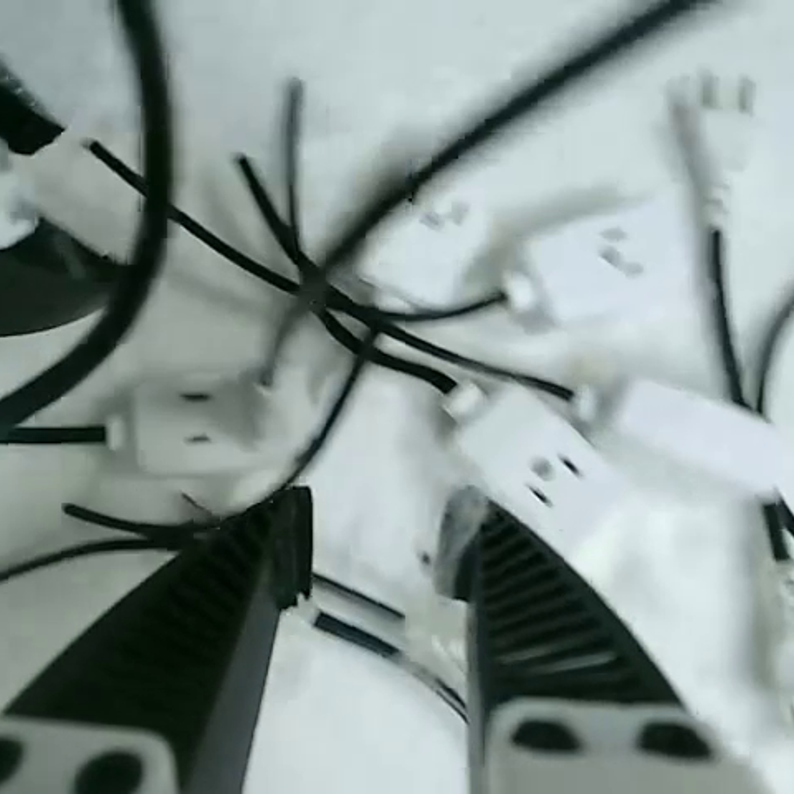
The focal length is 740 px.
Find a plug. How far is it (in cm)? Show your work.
Position in the image: (523, 454)
Edges: (453, 393), (601, 523)
Apparent size = sqrt((601 - 453)**2 + (523 - 393)**2) = 197 px
True size ~ 5.3 cm
Distance from the camera = focal length * true size / apparent size = 740 * 5.3 / 197 = 19.9 cm
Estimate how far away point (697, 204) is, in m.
0.238
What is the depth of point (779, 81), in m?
0.246
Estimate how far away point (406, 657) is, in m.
0.211
